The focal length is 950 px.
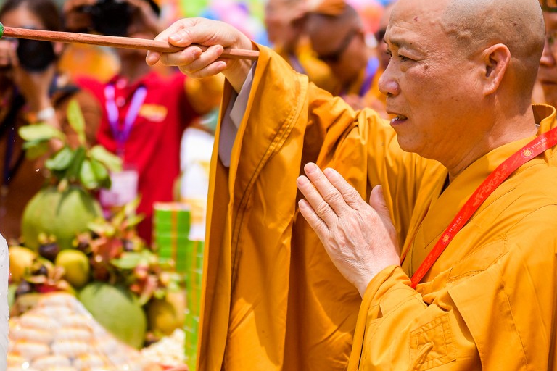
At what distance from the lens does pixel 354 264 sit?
65.9 inches

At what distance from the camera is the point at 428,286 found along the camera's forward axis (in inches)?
64.1

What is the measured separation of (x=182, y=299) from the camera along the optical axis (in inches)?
121

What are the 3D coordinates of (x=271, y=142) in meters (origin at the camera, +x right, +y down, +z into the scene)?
(-0.01, -0.09, 1.96)

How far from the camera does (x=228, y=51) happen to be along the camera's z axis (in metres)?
1.92

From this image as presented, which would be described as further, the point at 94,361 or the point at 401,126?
the point at 94,361

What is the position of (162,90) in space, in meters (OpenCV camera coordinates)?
(-0.57, -0.47, 4.67)

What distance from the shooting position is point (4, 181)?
3.35m

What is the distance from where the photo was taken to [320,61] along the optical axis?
196 inches

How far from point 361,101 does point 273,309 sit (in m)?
2.55

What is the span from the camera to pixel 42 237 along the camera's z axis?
2903 mm

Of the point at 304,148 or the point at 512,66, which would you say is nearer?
the point at 512,66

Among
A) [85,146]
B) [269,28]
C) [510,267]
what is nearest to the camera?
[510,267]

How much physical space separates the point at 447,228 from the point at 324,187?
235mm

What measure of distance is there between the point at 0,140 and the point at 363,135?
1.94m

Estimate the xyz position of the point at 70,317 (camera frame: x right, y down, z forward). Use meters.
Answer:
(-0.58, 0.36, 2.60)

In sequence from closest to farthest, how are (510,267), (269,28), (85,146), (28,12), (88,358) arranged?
(510,267)
(88,358)
(85,146)
(28,12)
(269,28)

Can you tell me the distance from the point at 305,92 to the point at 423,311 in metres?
0.65

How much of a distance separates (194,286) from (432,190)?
901 mm

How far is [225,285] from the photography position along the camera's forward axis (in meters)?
1.96

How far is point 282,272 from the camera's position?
197 cm

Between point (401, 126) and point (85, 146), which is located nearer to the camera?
point (401, 126)

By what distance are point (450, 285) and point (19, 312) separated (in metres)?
1.55
